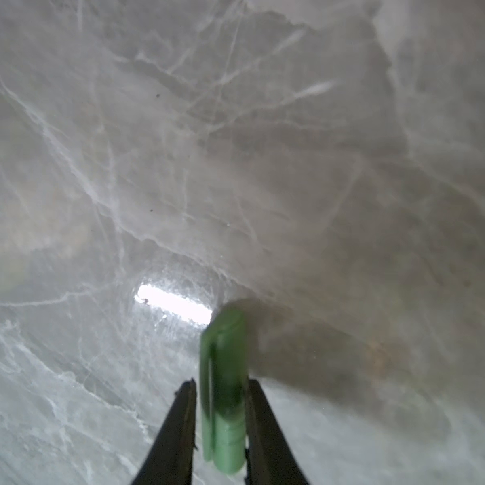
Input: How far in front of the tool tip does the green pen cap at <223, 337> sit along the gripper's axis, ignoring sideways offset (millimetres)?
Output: about 11 millimetres
